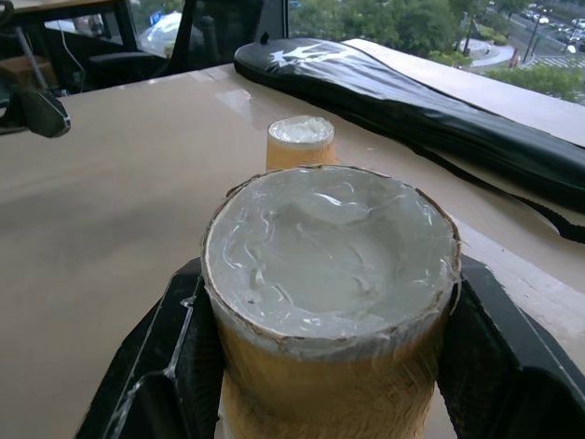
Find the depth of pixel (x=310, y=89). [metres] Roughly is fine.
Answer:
About 0.54 metres
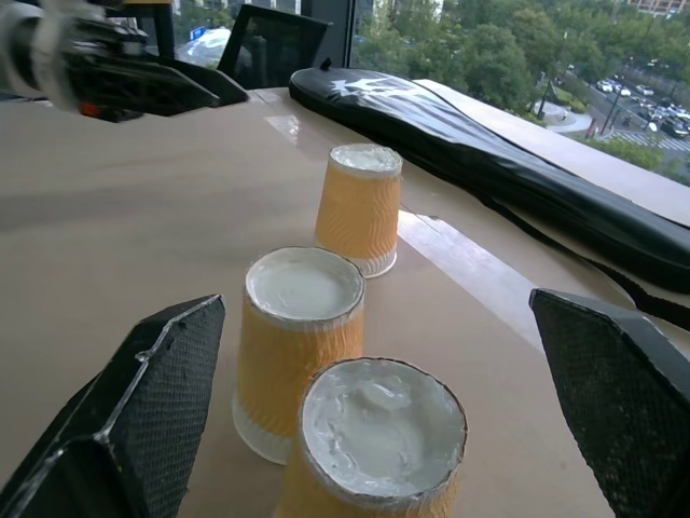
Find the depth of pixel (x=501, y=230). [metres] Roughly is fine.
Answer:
About 0.41 metres
